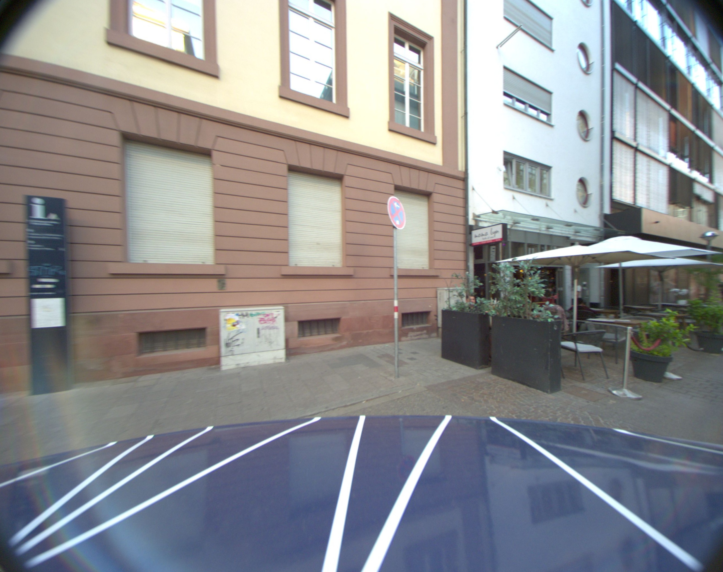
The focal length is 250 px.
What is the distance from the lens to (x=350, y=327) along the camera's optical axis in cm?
592

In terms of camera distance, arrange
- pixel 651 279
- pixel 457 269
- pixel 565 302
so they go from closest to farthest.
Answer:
pixel 457 269
pixel 565 302
pixel 651 279

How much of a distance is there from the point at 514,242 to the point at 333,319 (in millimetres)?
7013

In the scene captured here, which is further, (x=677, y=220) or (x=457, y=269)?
(x=677, y=220)

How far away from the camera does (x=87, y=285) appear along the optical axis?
13.1 ft

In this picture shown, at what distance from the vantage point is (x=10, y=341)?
362 centimetres

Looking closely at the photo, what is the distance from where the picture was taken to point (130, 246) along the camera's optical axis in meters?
4.38

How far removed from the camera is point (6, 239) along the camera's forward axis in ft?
11.8

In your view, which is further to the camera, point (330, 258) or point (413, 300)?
point (413, 300)

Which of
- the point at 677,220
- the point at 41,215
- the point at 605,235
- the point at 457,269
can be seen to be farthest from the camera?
the point at 677,220

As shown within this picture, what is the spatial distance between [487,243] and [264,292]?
237 inches

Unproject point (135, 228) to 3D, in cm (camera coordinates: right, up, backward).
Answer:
(-396, 106, -443)

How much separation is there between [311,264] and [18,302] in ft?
14.6

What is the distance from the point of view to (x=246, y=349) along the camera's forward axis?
468 centimetres

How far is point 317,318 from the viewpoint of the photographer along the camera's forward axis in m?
5.60

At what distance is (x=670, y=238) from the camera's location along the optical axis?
38.3 ft

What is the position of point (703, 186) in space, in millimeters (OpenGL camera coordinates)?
(23353, 7041, -17437)

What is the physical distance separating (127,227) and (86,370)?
93.5 inches

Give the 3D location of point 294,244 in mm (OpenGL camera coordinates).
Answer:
(-1504, 974, -5624)

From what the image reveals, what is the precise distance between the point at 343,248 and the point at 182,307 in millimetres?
3362

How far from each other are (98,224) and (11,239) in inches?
38.0

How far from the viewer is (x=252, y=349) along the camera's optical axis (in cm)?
472

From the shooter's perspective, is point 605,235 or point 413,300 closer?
point 413,300
